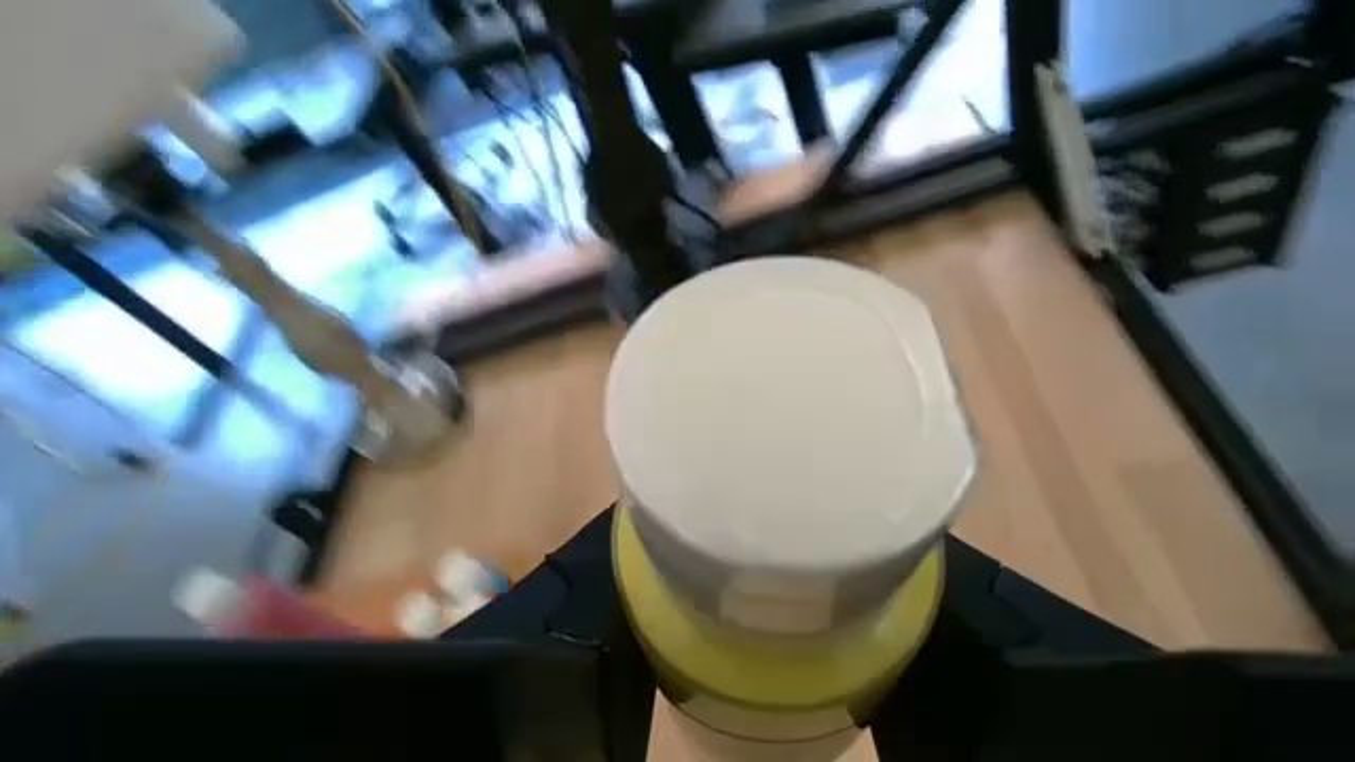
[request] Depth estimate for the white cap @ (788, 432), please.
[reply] Roughly 5.1 cm
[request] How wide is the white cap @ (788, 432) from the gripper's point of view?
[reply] Roughly 2.6 cm
